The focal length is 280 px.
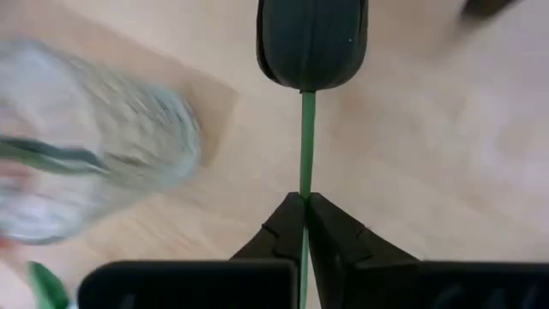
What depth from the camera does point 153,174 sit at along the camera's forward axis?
0.165 meters

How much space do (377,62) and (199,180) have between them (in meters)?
0.117

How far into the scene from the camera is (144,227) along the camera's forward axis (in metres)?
0.181

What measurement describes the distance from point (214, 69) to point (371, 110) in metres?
0.088

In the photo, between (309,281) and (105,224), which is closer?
(309,281)

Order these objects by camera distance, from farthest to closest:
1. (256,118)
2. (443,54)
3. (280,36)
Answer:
(256,118)
(443,54)
(280,36)

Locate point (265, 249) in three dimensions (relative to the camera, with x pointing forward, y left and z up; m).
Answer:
(0.063, 0.002, -0.021)

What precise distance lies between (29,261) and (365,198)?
25.5 centimetres

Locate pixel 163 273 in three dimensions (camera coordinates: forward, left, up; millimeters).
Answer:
(35, 14, -15)

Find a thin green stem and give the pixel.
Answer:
[306,136]

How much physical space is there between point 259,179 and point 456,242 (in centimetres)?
10.3

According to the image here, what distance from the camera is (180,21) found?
16.0 cm

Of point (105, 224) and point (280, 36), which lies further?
point (105, 224)

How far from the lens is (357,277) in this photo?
0.181 ft

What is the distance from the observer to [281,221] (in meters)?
0.078

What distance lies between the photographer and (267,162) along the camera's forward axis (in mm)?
154

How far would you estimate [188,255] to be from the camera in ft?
0.573

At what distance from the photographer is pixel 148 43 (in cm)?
16.7
